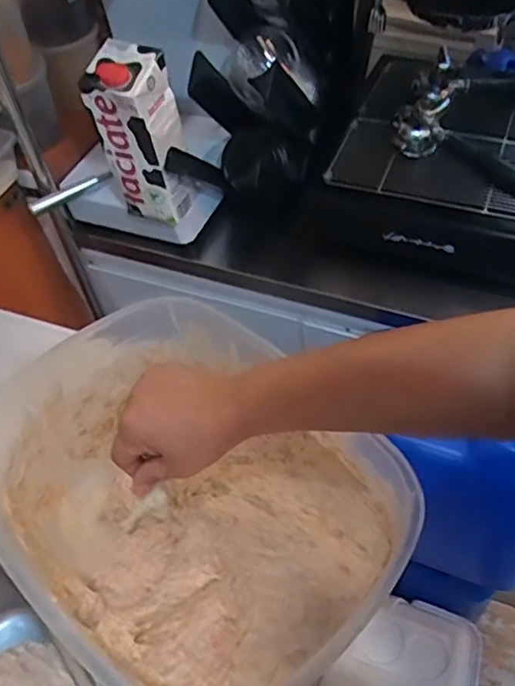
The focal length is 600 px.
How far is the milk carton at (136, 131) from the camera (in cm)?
73.4
